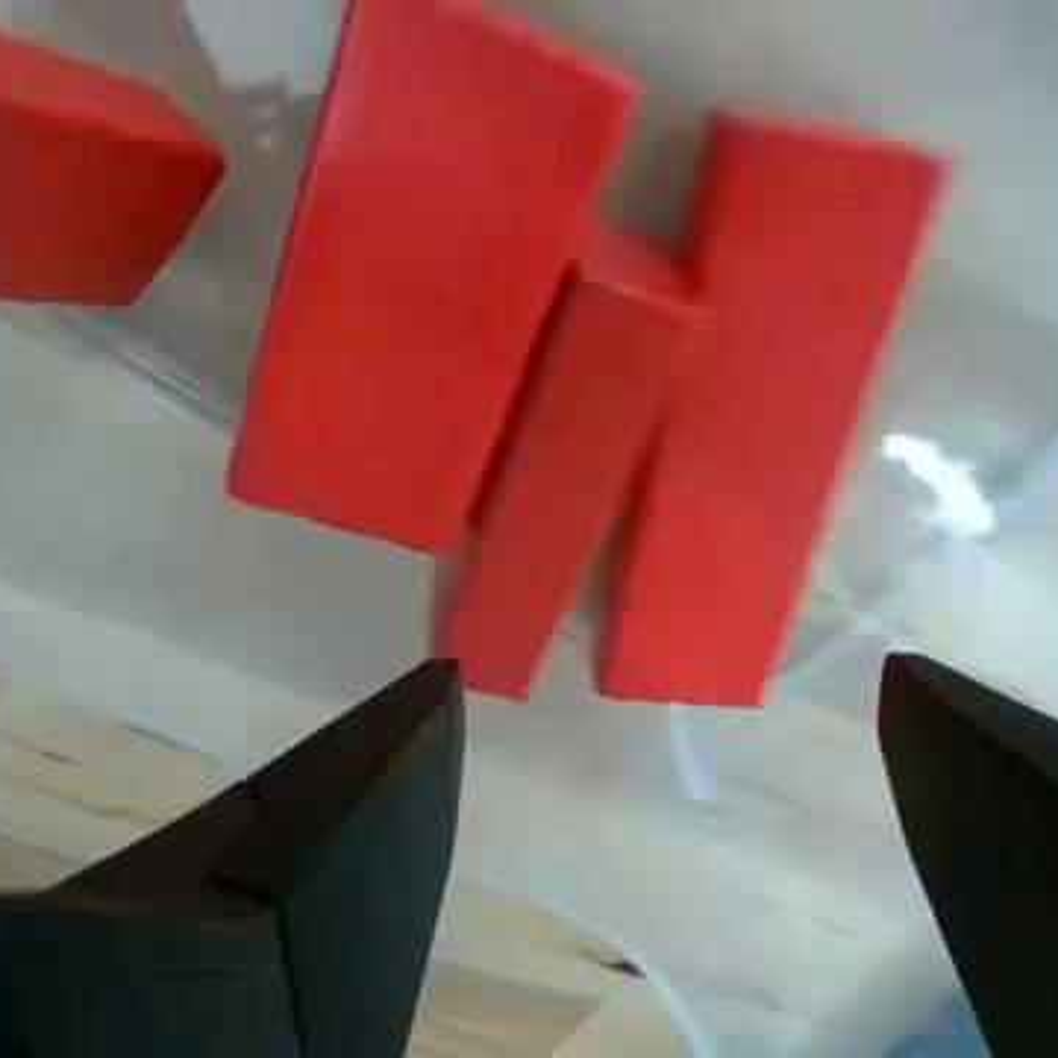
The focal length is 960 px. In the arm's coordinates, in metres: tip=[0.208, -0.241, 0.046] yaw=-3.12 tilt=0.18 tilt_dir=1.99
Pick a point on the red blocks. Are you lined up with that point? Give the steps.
Red blocks: at (562, 442)
Where the gripper would land: (652, 549)
Error right in the image ≈ -0.013 m
Error up in the image ≈ 0.020 m
Image right, in the arm's axes = (cos(yaw), sin(yaw)) = (cos(-3.12), sin(-3.12)) = (-1.000, -0.022)
Image up, in the arm's axes = (-sin(yaw), cos(yaw)) = (0.022, -1.000)
Move = error right · image right + error up · image up = -0.013 · (-1.000, -0.022) + 0.020 · (0.022, -1.000) = (0.013, -0.020) m
New position = tip + move = (0.208, -0.241) + (0.013, -0.020) = (0.221, -0.261) m
Distance to move = √(0.013² + (-0.020)²) = 0.024 m
Lined up (within 0.02 m)? 0.024 ≥ 0.02, so no
